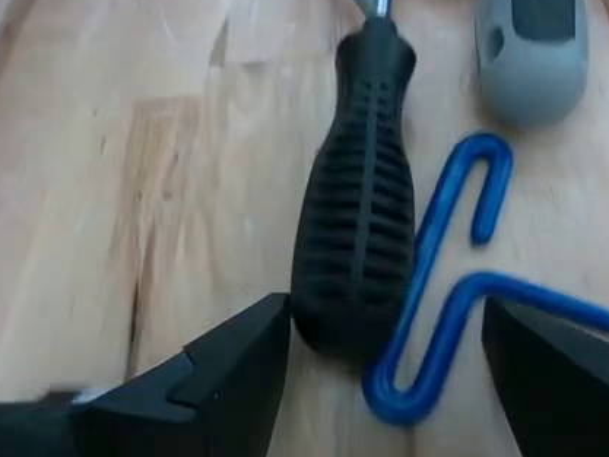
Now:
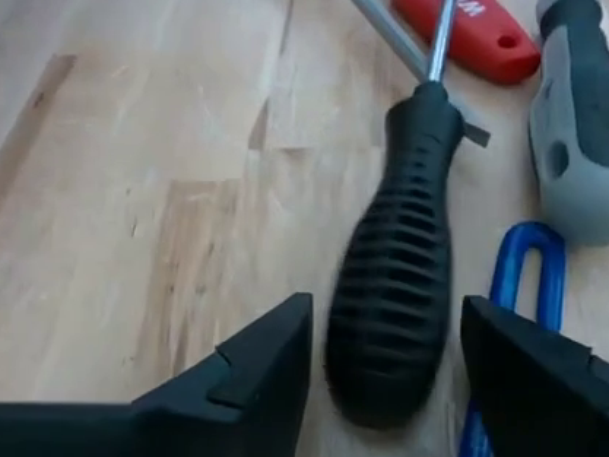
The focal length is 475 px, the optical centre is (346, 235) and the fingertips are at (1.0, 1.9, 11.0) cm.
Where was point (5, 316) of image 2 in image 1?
out of view
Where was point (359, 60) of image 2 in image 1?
out of view
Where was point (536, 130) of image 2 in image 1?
[480, 23]
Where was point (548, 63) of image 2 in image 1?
out of view
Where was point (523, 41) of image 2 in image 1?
out of view
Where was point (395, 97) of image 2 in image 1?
[349, 18]
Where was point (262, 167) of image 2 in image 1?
[222, 81]
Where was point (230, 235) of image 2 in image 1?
[192, 145]
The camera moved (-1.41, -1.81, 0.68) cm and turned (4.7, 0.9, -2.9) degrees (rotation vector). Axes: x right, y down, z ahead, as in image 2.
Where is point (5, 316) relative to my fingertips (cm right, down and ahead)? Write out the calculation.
Match in image 1: out of view, so can't triangulate
Depth by eye ≈ 13.0 cm
Right of the camera ≈ -9.5 cm
Down from the camera ≈ 2.3 cm
Offset = (right, down, depth) - fingertips = (-9.5, 2.3, 13.0) - (1.0, 1.9, 11.0) = (-10.5, 0.4, 2.0) cm
Between the fingers? no
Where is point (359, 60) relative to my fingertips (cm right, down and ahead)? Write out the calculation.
Match in image 1: out of view, so can't triangulate
Depth by eye ≈ 17.6 cm
Right of the camera = (x - centre x) * depth / focal length = (359 - 346) * 17.6 / 475 = 0.5 cm
Down from the camera = (y - centre y) * depth / focal length = (60 - 235) * 17.6 / 475 = -6.5 cm
Offset = (right, down, depth) - fingertips = (0.5, -6.5, 17.6) - (1.0, 1.9, 11.0) = (-0.5, -8.4, 6.6) cm
Between the fingers? no
